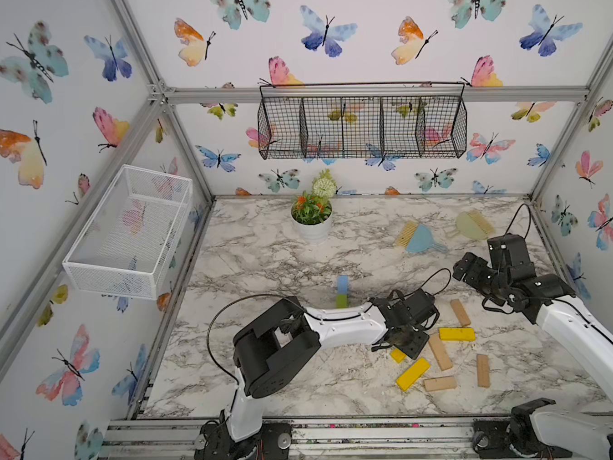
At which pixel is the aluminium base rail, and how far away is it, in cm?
(332, 438), 76.2 cm
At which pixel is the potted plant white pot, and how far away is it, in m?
(311, 212), 0.976 m
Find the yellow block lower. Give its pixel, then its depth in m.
(412, 373), 0.844 m
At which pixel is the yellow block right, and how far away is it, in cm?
(446, 333), 90.8 cm
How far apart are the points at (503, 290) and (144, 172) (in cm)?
78.5
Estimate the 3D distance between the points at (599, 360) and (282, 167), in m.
1.011
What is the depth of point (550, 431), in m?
0.626
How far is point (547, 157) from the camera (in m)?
1.142
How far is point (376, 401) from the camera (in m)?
0.813
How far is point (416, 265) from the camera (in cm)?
105.0
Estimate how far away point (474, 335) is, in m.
0.904
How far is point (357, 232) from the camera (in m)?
1.140
